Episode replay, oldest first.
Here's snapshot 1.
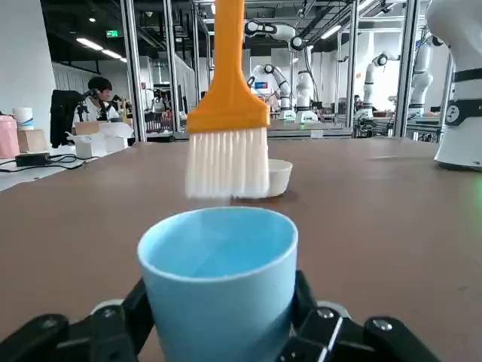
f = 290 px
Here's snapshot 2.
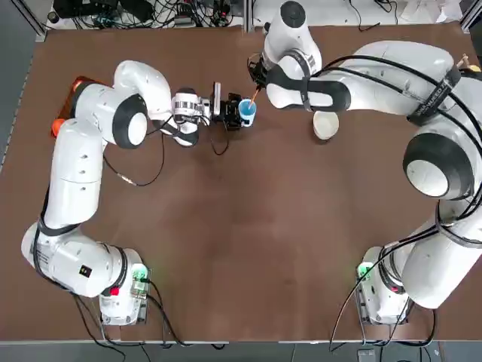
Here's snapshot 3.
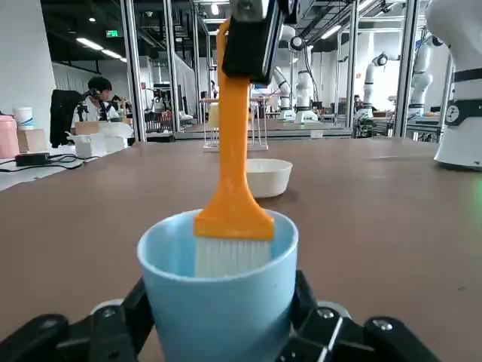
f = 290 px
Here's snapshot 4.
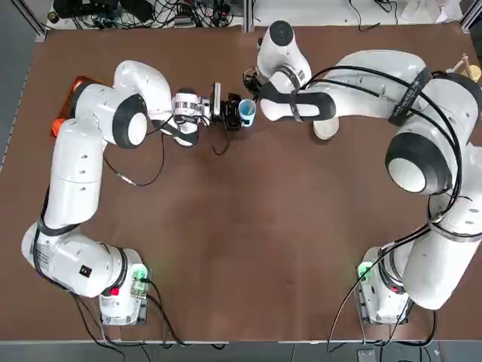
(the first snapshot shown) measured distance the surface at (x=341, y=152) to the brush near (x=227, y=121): 82.7 cm
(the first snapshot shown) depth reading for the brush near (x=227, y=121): 17.0 cm
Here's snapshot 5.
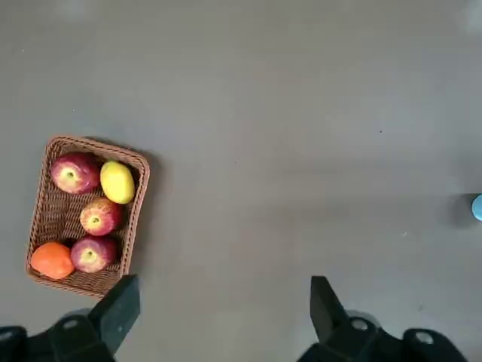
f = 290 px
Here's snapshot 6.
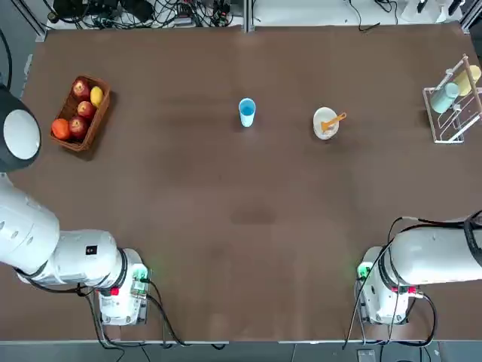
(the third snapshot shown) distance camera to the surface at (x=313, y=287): 23.4 cm
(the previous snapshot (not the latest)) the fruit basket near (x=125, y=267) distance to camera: 56.4 cm
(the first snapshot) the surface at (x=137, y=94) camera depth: 124.9 cm
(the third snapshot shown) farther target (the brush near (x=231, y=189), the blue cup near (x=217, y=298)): The brush
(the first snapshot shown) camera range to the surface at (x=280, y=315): 11.4 cm
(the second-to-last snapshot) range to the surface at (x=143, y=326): 64.4 cm
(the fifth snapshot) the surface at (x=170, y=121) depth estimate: 58.9 cm
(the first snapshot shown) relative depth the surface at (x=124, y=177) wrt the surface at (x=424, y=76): -170.8 cm
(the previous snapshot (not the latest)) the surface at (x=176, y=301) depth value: 63.7 cm
